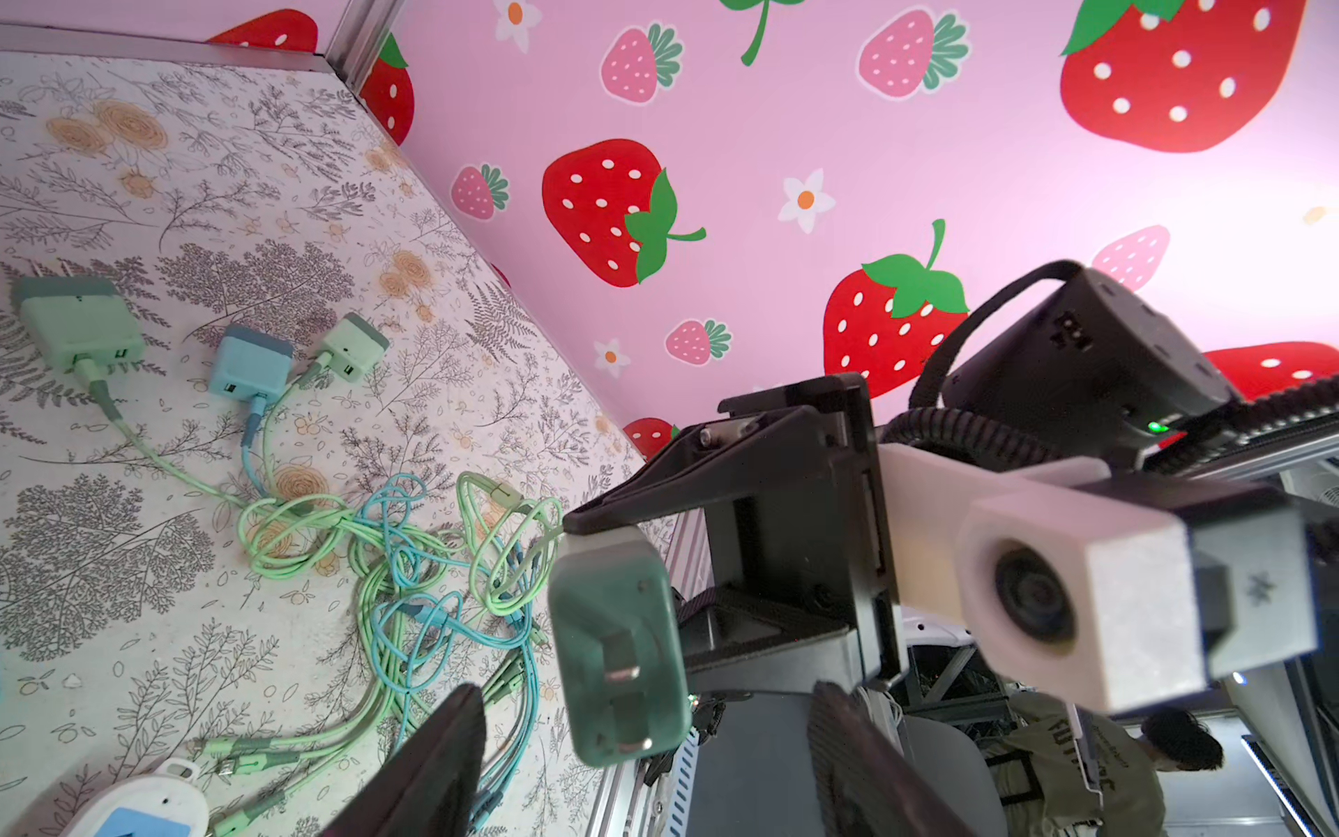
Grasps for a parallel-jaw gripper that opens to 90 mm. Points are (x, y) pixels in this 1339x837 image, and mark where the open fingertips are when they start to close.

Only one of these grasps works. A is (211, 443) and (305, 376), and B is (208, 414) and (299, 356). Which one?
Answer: B

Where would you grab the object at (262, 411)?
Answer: [[173, 382], [305, 412]]

